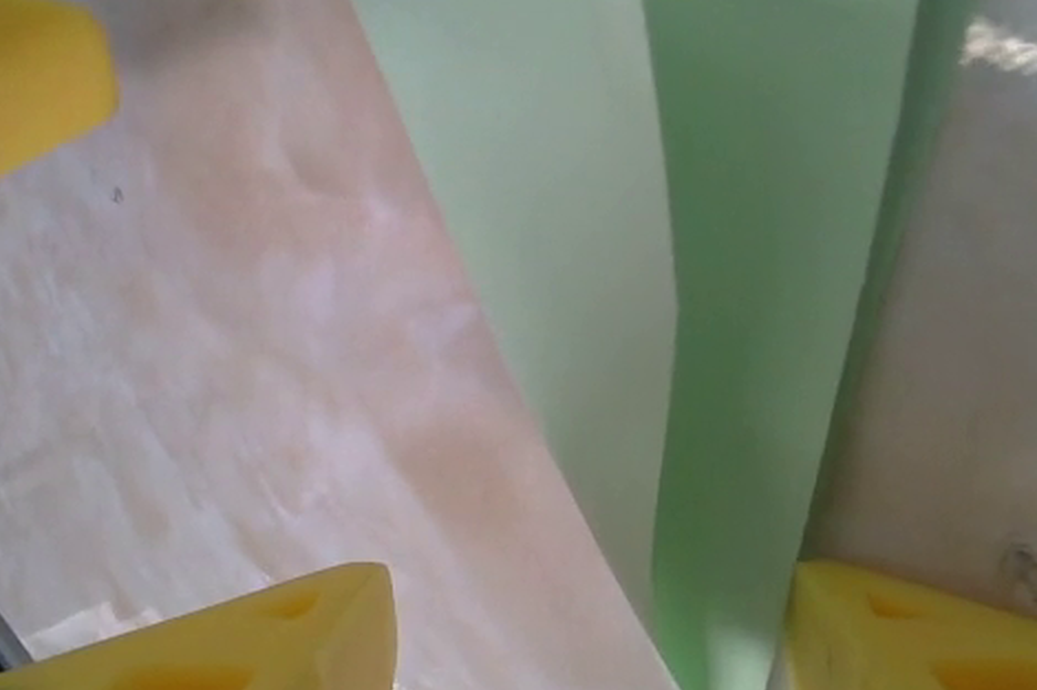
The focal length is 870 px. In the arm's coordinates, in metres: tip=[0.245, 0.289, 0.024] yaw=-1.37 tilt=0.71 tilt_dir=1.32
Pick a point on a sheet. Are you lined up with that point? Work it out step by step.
Sheet: at (788, 177)
Spot straight below the gripper: (671, 549)
Offset right in the picture ≈ 0.015 m
Offset up in the picture ≈ 0.045 m
Picture right, in the arm's axes = (cos(yaw), sin(yaw)) = (cos(-1.37), sin(-1.37)) = (0.199, -0.980)
Picture up, in the arm's axes = (-sin(yaw), cos(yaw)) = (0.980, 0.199)
Move = offset right × picture right + offset up × picture up = 0.015 × (0.199, -0.980) + 0.045 × (0.980, 0.199) = (0.047, -0.006) m
Goal = tip + move = (0.245, 0.289) + (0.047, -0.006) = (0.292, 0.283) m
Distance to move = √(0.047² + (-0.006)²) = 0.047 m
Lined up (within 0.02 m)? 0.047 ≥ 0.02, so no
